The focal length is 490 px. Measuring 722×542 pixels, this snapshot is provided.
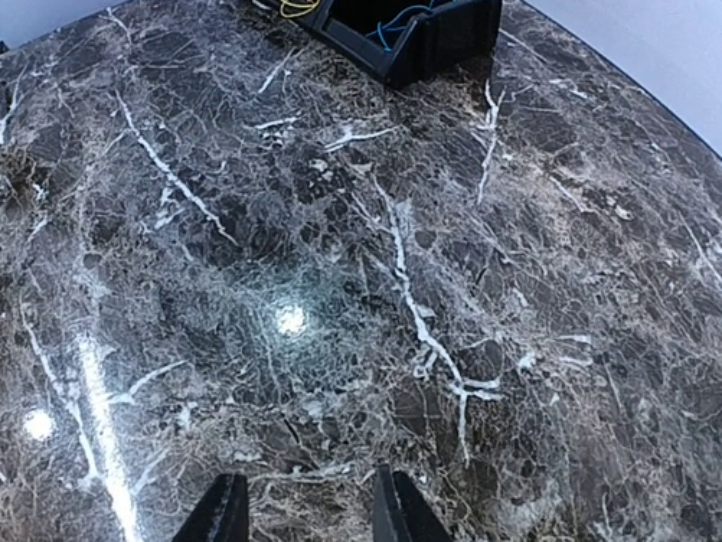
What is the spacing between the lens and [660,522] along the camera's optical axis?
9.49 inches

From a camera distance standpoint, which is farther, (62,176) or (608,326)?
(62,176)

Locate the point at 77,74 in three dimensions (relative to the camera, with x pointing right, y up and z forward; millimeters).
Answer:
(-345, 241, 502)

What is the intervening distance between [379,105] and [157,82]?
0.804 ft

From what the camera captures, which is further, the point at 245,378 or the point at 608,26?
the point at 608,26

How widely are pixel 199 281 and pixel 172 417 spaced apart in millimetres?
101

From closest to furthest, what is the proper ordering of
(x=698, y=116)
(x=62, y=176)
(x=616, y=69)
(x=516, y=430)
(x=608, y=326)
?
(x=516, y=430) < (x=608, y=326) < (x=62, y=176) < (x=698, y=116) < (x=616, y=69)

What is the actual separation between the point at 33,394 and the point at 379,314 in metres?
0.249

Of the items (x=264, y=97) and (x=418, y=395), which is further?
(x=264, y=97)

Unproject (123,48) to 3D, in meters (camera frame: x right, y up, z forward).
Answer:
(-0.297, 0.282, 0.530)

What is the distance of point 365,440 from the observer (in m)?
0.279

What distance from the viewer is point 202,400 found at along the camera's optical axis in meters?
0.291

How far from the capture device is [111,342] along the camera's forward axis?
0.310 m

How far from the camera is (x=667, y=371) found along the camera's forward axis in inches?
11.61

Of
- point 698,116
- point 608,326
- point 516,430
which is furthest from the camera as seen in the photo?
point 698,116

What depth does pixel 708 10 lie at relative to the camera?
36.9cm

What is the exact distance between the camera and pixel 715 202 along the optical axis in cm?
37.7

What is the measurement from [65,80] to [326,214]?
405mm

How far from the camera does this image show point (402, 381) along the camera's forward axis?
0.981 ft

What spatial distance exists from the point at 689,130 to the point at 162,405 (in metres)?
0.580

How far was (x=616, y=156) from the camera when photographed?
407mm

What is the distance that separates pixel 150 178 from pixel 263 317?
0.178 metres

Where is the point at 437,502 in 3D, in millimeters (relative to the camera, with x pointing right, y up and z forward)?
(45, -130, 258)
